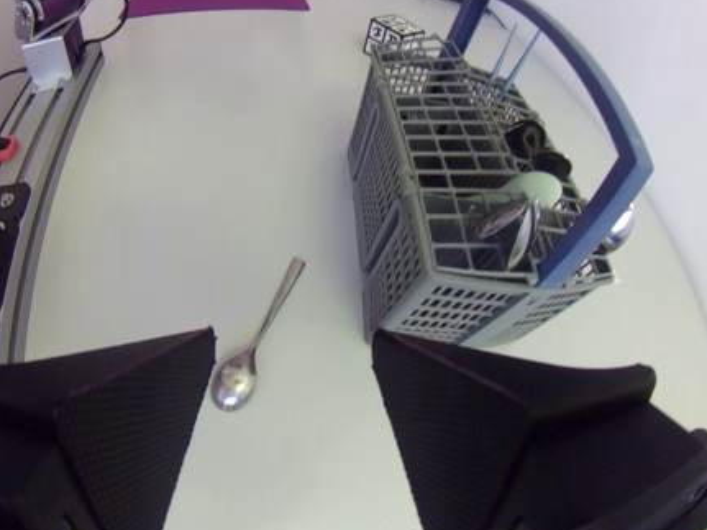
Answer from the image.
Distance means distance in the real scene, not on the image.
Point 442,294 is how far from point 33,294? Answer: 30.2 cm
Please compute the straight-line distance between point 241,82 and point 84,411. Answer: 44.0 cm
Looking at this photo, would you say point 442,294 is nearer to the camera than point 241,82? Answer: yes
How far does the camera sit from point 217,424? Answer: 22.0 cm
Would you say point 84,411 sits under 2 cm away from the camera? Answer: no
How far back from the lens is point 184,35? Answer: 44.0 cm
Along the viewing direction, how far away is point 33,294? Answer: 21.8 cm
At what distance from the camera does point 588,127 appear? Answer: 59.1 cm
